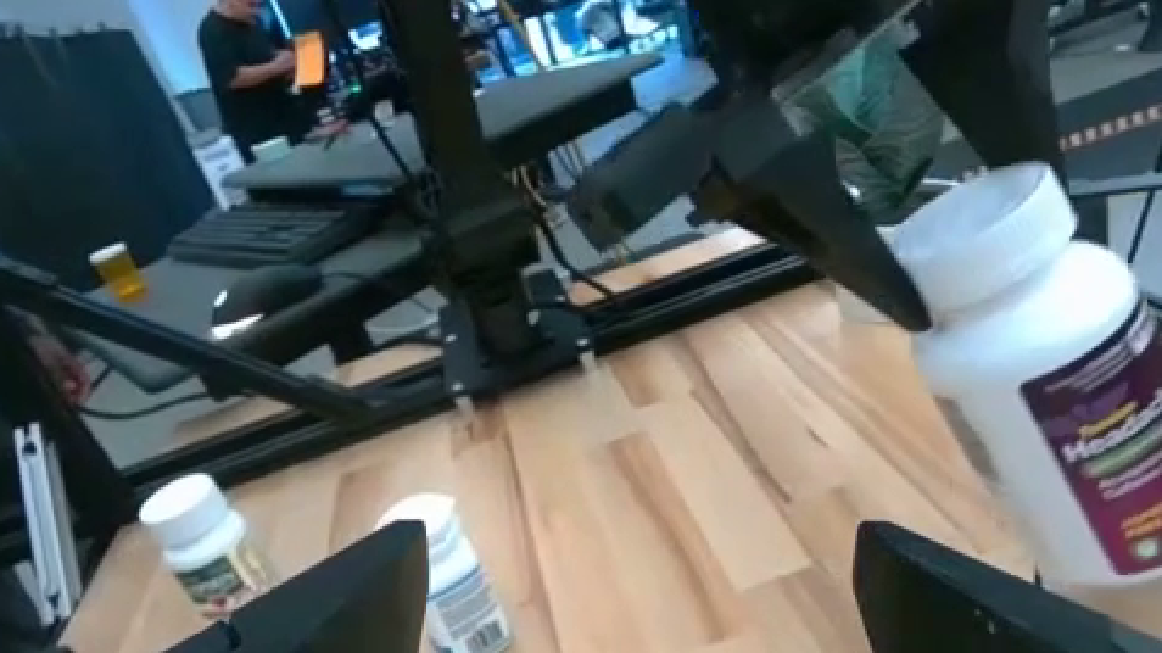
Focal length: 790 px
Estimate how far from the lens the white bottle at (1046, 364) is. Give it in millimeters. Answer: 218
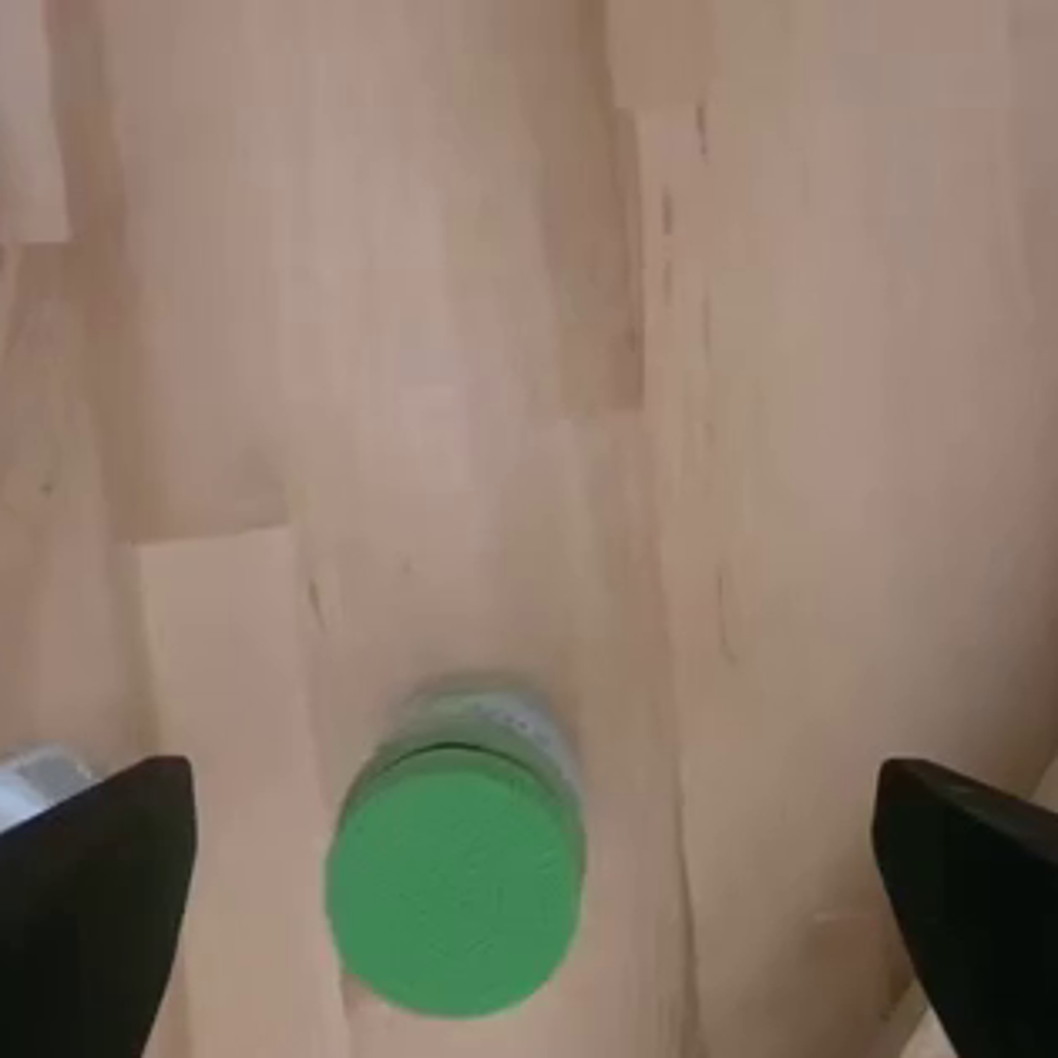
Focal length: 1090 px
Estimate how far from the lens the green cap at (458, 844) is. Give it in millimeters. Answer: 180
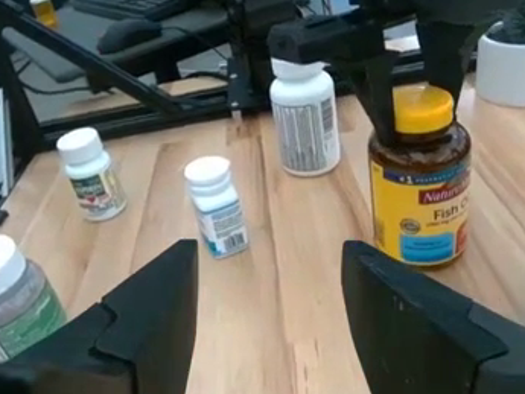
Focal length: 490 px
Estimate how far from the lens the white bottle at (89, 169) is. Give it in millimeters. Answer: 510
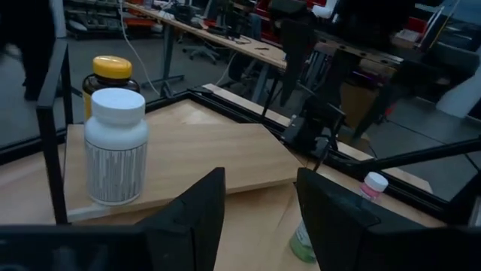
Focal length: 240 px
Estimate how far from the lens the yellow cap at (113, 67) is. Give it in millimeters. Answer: 308
